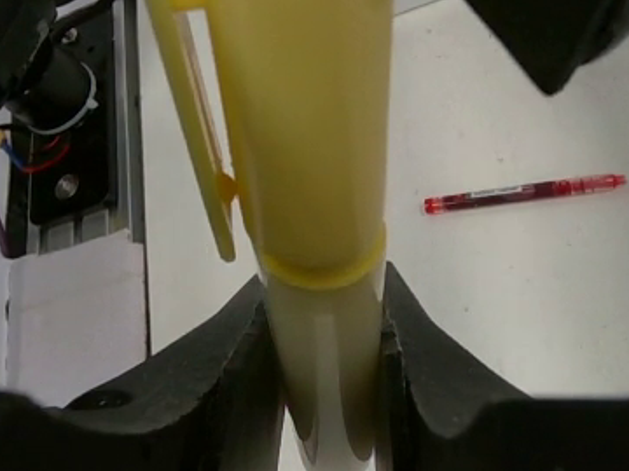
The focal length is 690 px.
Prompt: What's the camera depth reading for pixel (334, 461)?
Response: It's about 12.5 centimetres away.

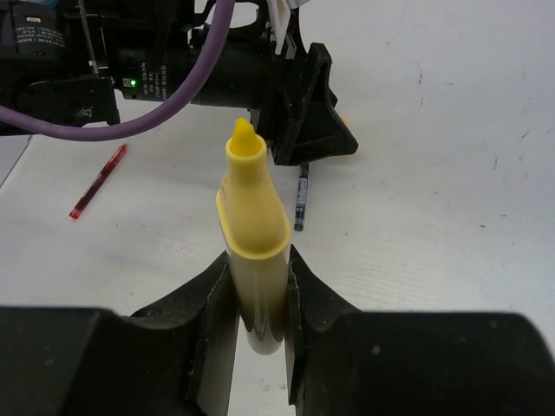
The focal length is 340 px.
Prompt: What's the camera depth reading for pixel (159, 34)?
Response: It's about 22.4 centimetres away.

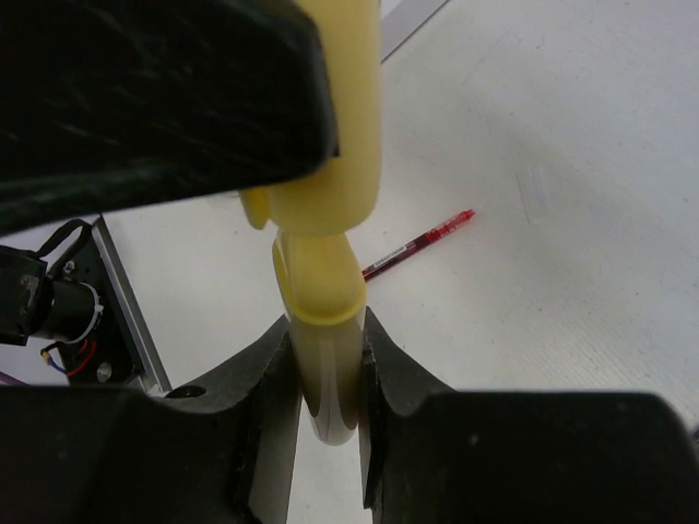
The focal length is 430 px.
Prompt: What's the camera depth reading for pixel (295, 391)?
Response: It's about 12.6 centimetres away.

